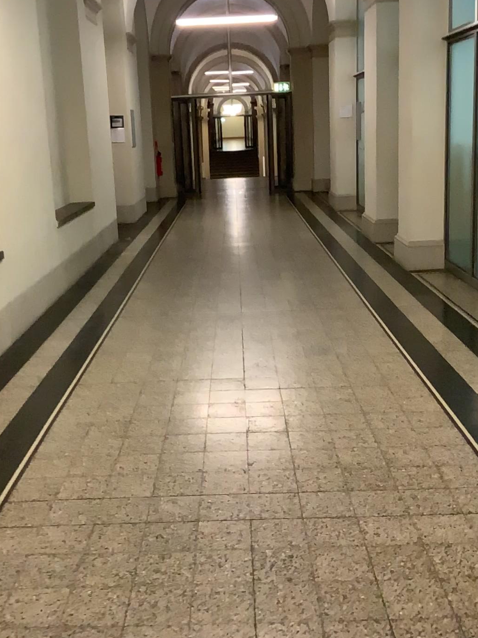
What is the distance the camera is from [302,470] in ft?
10.8

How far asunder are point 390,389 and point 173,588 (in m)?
2.06

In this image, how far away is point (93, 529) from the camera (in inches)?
113

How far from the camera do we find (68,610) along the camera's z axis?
241 cm

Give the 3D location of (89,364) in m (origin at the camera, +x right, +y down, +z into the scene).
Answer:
(-0.96, 0.29, 4.77)

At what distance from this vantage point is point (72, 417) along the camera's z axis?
394 centimetres

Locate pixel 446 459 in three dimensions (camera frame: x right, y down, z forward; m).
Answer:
(0.90, 0.61, 3.34)

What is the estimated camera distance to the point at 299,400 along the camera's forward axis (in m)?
4.10

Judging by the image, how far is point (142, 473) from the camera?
3.32 metres

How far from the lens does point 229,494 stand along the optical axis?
10.2 feet

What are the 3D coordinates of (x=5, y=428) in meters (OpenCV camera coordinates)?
(-1.21, 0.56, 3.86)

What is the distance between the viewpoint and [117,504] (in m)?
3.05

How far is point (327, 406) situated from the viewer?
399cm
